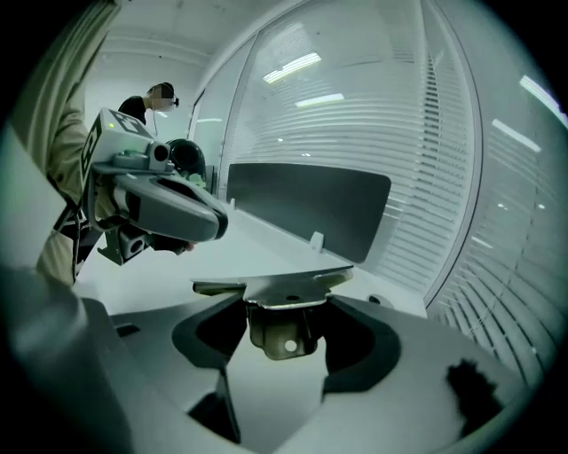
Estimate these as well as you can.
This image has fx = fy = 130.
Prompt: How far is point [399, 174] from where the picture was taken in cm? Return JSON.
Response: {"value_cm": 28.0}

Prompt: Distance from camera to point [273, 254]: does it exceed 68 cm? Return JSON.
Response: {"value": false}

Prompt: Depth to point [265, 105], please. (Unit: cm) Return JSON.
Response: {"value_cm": 54.6}

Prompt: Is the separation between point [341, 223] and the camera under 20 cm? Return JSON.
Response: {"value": false}

